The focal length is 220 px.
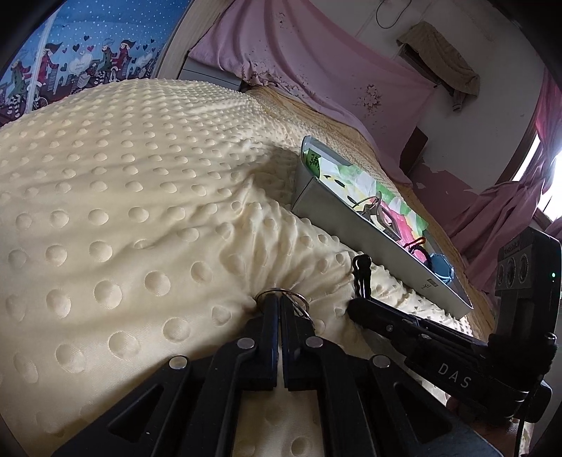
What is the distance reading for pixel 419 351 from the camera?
88mm

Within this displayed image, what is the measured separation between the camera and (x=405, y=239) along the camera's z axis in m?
0.352

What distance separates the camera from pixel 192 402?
0.053 meters

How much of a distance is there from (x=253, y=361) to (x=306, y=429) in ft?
0.154

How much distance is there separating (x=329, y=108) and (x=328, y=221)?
128.2 cm

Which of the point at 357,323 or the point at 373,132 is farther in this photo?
the point at 373,132

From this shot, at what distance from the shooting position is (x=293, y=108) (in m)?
1.008

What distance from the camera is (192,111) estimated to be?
228 millimetres

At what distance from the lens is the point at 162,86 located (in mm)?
255

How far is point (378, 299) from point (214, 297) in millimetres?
130

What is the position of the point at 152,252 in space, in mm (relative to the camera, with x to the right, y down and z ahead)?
(-55, 3, 85)

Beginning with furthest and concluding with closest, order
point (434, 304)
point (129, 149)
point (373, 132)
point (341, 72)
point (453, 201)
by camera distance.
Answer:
point (373, 132) → point (341, 72) → point (453, 201) → point (434, 304) → point (129, 149)

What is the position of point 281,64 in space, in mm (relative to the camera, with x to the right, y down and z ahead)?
(23, -1151, 1028)

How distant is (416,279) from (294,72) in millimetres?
1421

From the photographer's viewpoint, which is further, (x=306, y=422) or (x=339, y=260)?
(x=339, y=260)

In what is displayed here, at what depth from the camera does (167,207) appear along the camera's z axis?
107 millimetres

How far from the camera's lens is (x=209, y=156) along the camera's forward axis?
0.177 metres
